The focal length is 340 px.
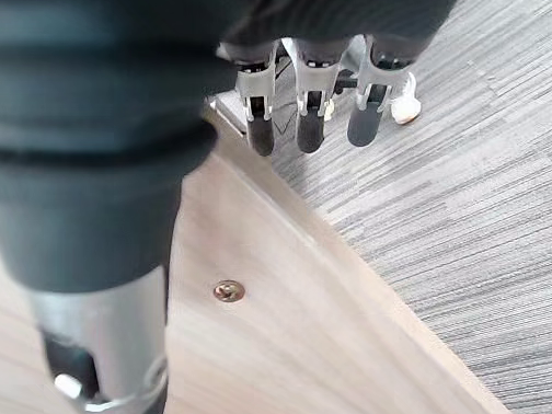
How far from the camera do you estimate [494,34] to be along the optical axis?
116.9 centimetres

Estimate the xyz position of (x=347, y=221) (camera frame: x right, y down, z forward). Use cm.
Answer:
(21.3, 4.8, 107.0)

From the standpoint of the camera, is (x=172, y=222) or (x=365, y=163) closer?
(x=172, y=222)

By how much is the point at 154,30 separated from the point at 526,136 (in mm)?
1025

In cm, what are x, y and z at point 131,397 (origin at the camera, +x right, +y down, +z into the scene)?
(-3.4, 4.5, 7.6)

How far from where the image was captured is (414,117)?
117.0 cm

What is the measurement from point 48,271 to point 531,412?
727mm

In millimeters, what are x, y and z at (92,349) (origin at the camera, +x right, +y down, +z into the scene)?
(-38, 29, 65)

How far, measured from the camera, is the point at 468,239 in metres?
0.81

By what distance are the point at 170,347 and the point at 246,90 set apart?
0.363 feet

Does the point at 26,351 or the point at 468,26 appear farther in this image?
the point at 468,26

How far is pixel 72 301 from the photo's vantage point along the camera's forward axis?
0.06 m

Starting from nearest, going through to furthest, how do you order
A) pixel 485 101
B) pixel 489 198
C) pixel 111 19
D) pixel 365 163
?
pixel 111 19 → pixel 489 198 → pixel 485 101 → pixel 365 163

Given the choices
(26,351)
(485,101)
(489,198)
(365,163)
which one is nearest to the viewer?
(26,351)

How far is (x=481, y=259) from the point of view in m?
0.76

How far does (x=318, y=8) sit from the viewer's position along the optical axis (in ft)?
0.24

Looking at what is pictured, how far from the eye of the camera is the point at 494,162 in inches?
34.98

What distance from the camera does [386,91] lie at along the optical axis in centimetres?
16.8

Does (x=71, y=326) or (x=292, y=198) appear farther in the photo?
(x=292, y=198)

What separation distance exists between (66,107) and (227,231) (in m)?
0.04

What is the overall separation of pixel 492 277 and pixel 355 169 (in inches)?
22.39

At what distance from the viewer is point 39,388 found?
0.435 feet

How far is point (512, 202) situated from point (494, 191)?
0.163 feet
